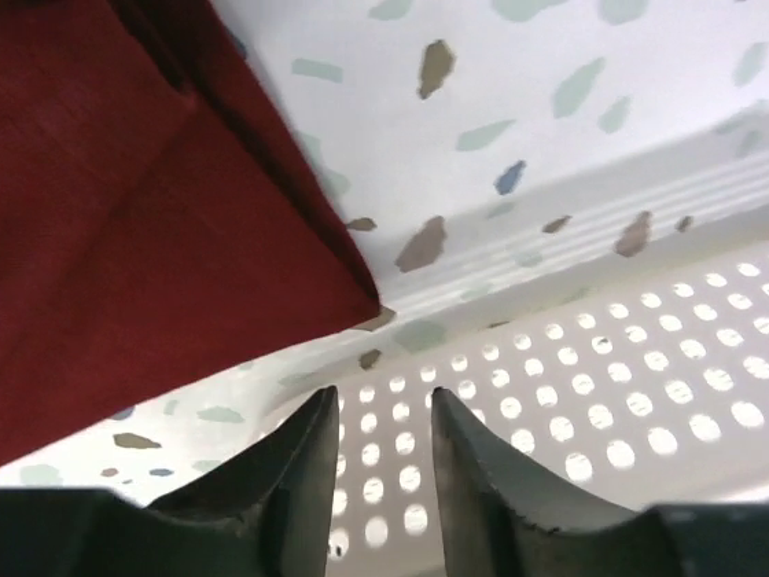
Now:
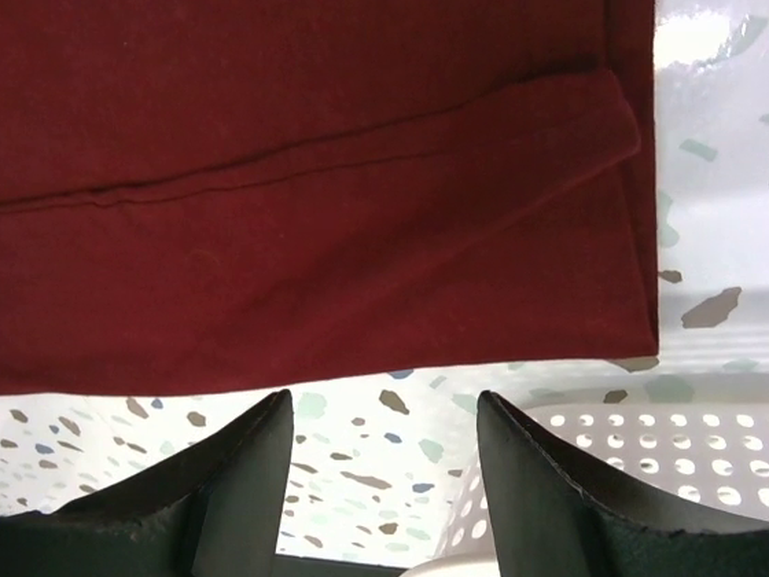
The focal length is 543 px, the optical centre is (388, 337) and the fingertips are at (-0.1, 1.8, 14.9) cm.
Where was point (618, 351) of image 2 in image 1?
[340, 322]
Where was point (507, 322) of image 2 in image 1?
[198, 331]
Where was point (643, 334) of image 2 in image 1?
[356, 296]
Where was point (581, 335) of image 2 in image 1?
[291, 318]
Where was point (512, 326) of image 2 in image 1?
[207, 333]
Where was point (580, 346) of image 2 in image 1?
[297, 329]
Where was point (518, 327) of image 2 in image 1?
[215, 333]
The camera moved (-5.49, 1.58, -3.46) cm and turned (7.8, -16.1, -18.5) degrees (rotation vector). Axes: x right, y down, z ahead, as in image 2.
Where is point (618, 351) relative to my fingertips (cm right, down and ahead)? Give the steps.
Match in image 1: (340, 322)
Lens distortion: small
Corrected for the turn = (340, 322) rotated by (-7.8, 16.1, 18.5) degrees = (487, 406)
Disparity in x = 487 − 618 = -131 px
Pixels from centre = 487 − 388 = 99 px
Depth = (focal length × move right − pixels from centre × move ahead) ÷ disparity = (543 × (-5.49) − 99 × (-3.46)) ÷ (-131) = (-2981.07 − (-342.54)) ÷ (-131) = -2638.53 ÷ (-131) = 20.1 cm
Right of the camera = (x − centre x) × depth ÷ focal length = (618 − 388) × 20.1 ÷ 543 = 8.5 cm
Down from the camera = (y − centre y) × depth ÷ focal length = (351 − 337) × 20.1 ÷ 543 = 0.5 cm
Offset = (right, down, depth) − fingertips = (8.5, 0.5, 20.1) − (-0.1, 1.8, 14.9) = (8.6, -1.3, 5.2) cm
Between the fingers? no
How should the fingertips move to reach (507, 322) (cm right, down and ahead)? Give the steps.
Match in image 1: (198, 331)
Lens distortion: small
Corrected for the turn = (198, 331) rotated by (-7.8, 16.1, 18.5) degrees = (355, 370)
Disparity in x = 355 − 507 = -152 px
Pixels from centre = 355 − 388 = -33 px
Depth = (focal length × move right − pixels from centre × move ahead) ÷ disparity = (543 × (-5.49) − (-33) × (-3.46)) ÷ (-152) = (-2981.07 − 114.18) ÷ (-152) = -3095.25 ÷ (-152) = 20.4 cm
Right of the camera = (x − centre x) × depth ÷ focal length = (507 − 388) × 20.4 ÷ 543 = 4.5 cm
Down from the camera = (y − centre y) × depth ÷ focal length = (322 − 337) × 20.4 ÷ 543 = -0.6 cm
Offset = (right, down, depth) − fingertips = (4.5, -0.6, 20.4) − (-0.1, 1.8, 14.9) = (4.6, -2.4, 5.5) cm
Between the fingers? no
